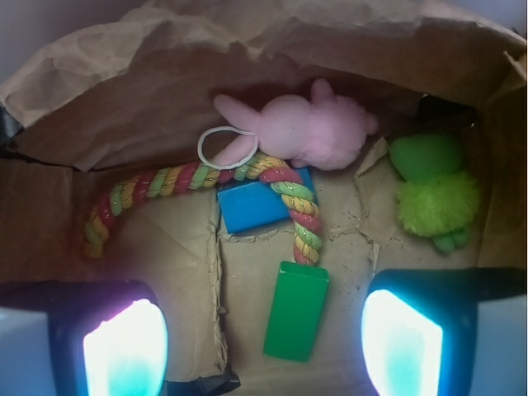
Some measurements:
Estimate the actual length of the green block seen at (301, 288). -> I'd put the green block seen at (301, 288) at 6.1 cm.
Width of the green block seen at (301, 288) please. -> Approximately 2.9 cm.
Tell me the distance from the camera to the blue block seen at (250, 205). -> Roughly 17.4 cm.
